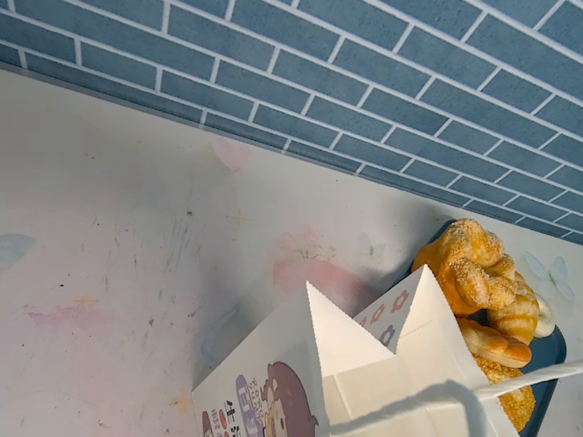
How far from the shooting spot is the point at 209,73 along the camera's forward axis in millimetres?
545

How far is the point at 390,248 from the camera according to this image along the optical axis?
0.62 metres

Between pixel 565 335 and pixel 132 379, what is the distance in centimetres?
68.2

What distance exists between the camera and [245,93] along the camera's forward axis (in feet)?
1.86

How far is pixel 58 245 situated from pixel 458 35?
0.50 m

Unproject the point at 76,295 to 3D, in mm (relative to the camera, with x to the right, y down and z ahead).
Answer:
(-220, 76, 413)

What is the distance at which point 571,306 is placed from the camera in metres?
0.70

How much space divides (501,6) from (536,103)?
15.4 cm

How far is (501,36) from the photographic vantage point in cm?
49.3

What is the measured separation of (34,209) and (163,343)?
19.3 centimetres

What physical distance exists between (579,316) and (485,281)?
1.224 feet

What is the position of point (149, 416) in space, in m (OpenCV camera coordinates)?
(-0.138, 0.182, 0.378)

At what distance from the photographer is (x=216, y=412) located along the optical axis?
33.1 centimetres

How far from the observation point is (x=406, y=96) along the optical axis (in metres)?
0.56

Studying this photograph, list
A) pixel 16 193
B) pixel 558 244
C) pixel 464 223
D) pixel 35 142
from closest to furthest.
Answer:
pixel 16 193, pixel 35 142, pixel 464 223, pixel 558 244

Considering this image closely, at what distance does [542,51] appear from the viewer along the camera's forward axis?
0.50 m

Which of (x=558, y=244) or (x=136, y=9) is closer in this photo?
(x=136, y=9)

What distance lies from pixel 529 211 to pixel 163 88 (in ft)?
2.14

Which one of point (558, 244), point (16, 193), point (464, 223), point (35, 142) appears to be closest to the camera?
point (16, 193)

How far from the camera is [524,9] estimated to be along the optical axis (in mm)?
469

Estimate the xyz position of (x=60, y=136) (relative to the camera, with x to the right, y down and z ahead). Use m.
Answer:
(-0.272, -0.085, 0.499)

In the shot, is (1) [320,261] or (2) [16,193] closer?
(2) [16,193]
